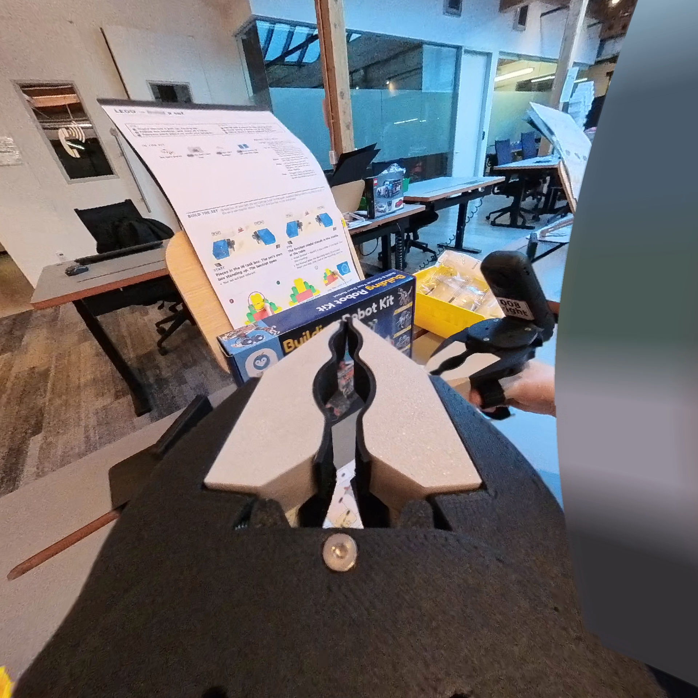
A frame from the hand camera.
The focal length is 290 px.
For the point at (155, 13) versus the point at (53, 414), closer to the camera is the point at (53, 414).
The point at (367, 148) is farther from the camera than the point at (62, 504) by 1.22 m.
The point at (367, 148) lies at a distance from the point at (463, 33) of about 5.43 m.
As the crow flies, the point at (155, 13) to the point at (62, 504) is 4.82 m.
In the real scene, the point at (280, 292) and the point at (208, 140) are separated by 0.25 m, point to point.
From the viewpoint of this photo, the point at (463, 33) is 4.83 m away.
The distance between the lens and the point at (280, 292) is 0.50 m.
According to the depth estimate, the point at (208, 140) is 0.46 m from the camera.
